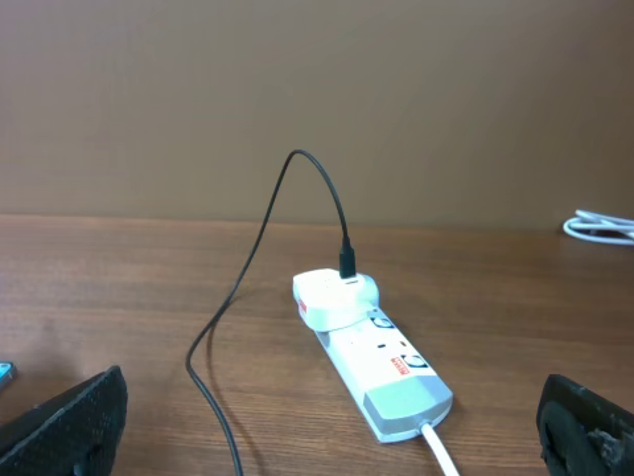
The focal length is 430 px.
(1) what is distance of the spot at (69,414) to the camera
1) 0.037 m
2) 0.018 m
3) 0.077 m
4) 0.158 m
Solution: 3) 0.077 m
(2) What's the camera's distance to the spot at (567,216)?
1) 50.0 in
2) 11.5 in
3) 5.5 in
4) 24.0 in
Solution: 4) 24.0 in
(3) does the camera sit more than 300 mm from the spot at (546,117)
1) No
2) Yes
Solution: 2) Yes
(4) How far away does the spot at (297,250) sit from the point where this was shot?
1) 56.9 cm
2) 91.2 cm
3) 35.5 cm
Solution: 1) 56.9 cm
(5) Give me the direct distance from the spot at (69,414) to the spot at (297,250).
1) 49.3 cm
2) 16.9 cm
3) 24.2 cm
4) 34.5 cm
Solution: 1) 49.3 cm
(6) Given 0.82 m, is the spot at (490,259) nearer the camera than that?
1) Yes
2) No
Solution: 1) Yes
